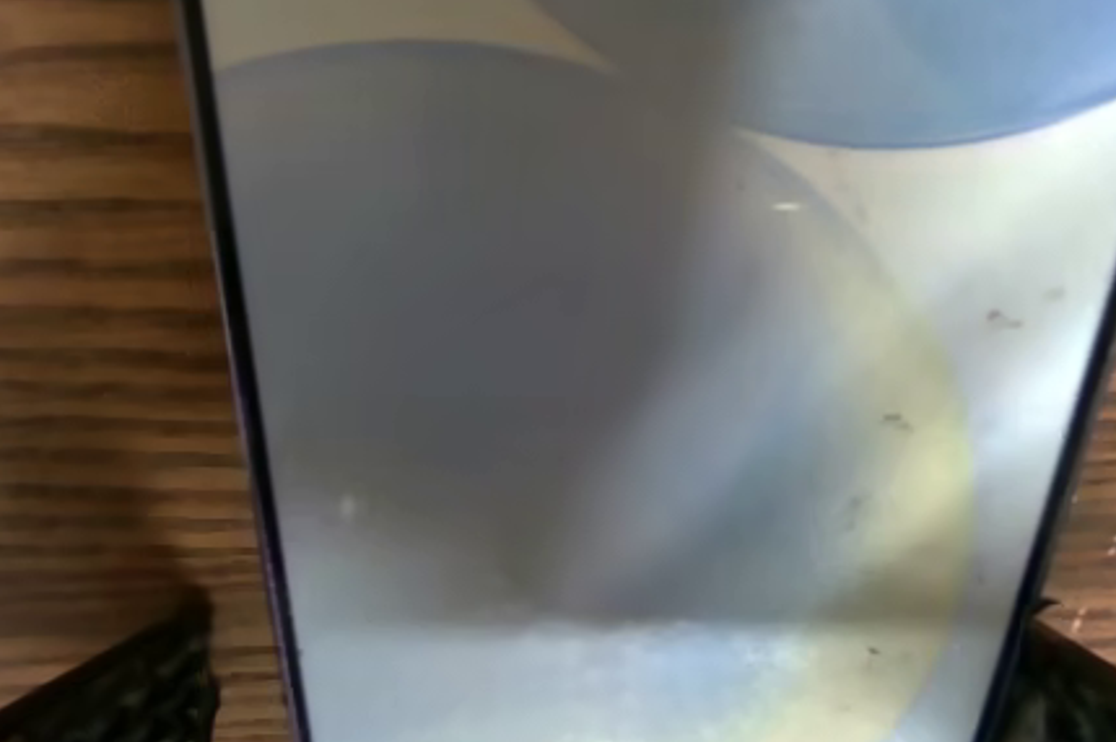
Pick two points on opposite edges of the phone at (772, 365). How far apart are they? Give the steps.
True span ≈ 7.6 cm
Opposite edges: (234, 365), (1104, 365)
Span in pixels = 1104 − 234 = 870 px
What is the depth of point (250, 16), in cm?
6.0
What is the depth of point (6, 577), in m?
0.091
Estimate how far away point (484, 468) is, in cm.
7.6
